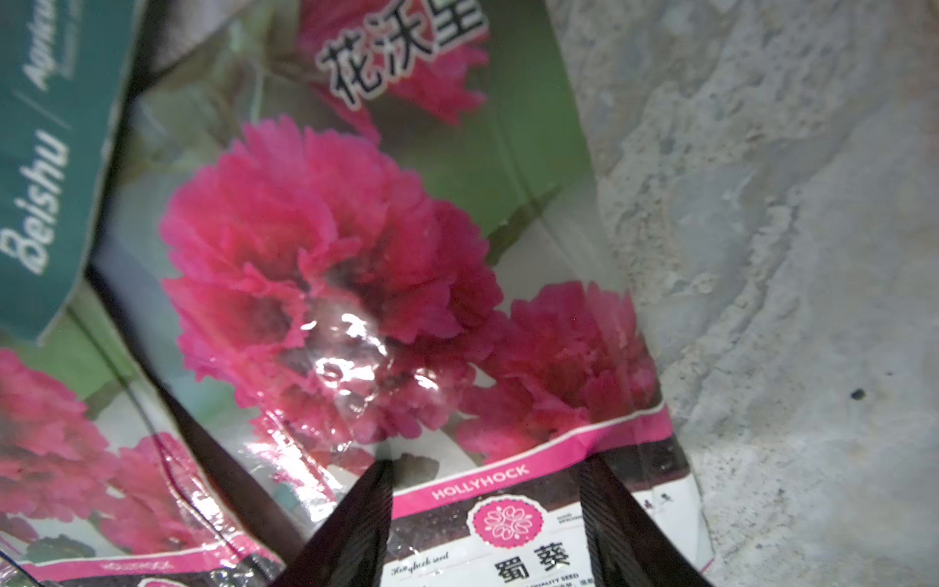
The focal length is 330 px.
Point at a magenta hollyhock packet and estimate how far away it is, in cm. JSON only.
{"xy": [357, 270], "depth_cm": 7.2}
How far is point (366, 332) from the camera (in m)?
0.078
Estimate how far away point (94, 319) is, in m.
0.079
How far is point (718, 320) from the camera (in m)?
0.076
